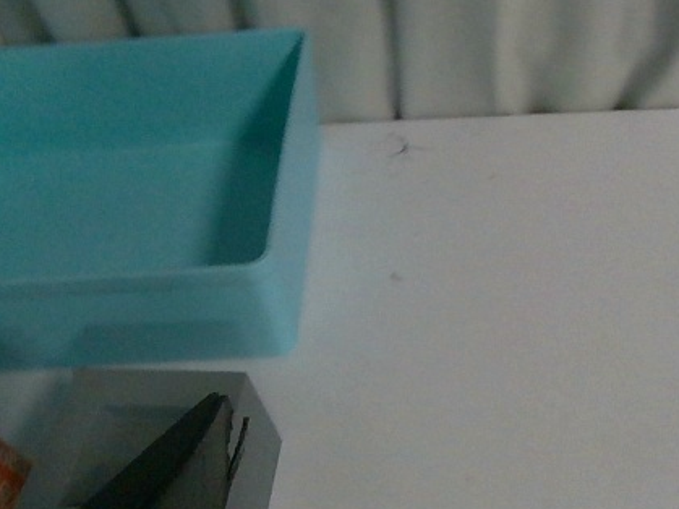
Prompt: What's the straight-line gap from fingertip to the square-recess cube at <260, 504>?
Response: 29.2cm

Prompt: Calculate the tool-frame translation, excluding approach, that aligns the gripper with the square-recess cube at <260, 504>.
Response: left: 9.3cm / down: 22.6cm

